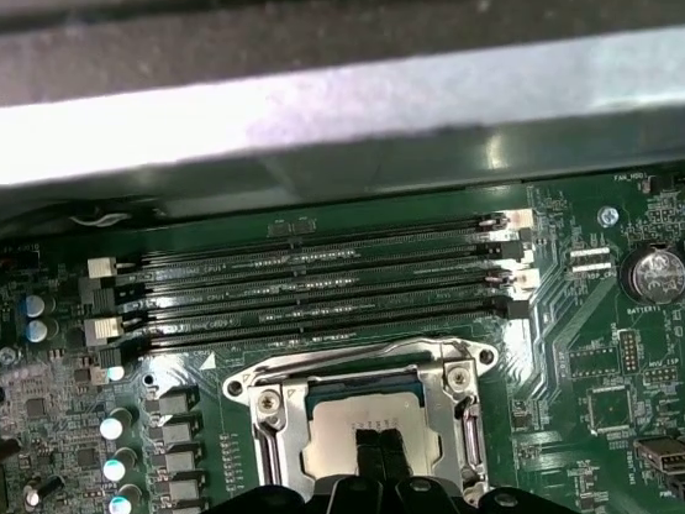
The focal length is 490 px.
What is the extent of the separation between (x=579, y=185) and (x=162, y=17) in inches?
7.18

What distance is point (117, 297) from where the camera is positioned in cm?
16.6

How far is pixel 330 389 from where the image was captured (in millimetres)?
178

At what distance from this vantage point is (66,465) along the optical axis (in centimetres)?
18.2

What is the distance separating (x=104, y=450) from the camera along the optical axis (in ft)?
0.595

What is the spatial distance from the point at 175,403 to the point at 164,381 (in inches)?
0.44

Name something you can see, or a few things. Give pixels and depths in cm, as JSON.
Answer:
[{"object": "cpu cover", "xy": [357, 361], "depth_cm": 18.0}, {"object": "coin battery", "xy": [655, 271], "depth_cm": 17.8}]

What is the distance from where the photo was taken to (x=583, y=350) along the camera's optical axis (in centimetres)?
18.4

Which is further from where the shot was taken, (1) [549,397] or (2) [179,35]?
(1) [549,397]

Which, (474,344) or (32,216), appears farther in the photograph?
(474,344)

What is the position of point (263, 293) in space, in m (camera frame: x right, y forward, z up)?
(-0.029, 0.180, -0.013)

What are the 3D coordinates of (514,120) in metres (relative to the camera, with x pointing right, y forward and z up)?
(0.012, 0.034, 0.009)

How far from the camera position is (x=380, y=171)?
0.134 m

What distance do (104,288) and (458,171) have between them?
13.0 centimetres

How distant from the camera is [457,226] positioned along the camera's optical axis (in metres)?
0.180

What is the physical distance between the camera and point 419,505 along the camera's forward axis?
0.107 meters

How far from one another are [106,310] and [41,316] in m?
0.033
